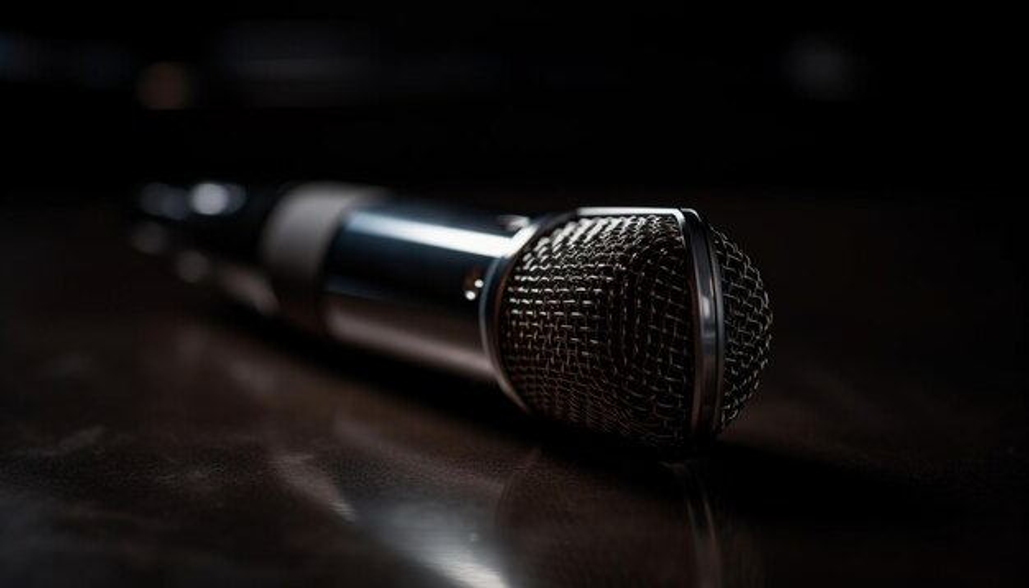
camera-to-microphone at pixel (497, 296) distance ... 35.9cm
longest extent of the metal band on microphone at pixel (306, 243) ... 3.7cm
the microphone handle grasp width ... 3.9cm
